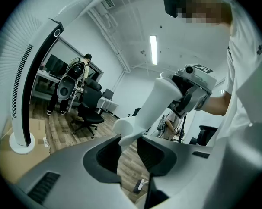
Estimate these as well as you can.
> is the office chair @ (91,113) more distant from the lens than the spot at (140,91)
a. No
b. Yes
a.
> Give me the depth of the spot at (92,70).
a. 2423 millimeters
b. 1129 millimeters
a.
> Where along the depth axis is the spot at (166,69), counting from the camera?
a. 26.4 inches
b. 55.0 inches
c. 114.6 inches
c.
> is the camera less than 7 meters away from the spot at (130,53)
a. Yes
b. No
a.
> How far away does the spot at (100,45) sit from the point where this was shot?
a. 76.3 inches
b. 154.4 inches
a.
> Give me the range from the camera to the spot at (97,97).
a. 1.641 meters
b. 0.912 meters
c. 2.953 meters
a.
